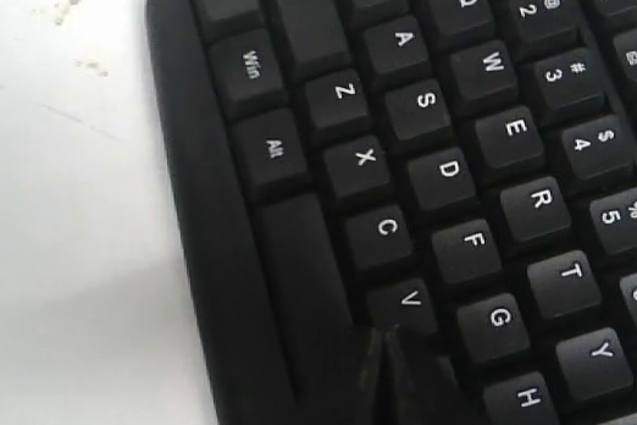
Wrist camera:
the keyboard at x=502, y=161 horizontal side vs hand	right
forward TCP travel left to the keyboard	4.4 cm
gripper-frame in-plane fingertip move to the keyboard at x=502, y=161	3.0 cm to the right, then 3.9 cm up
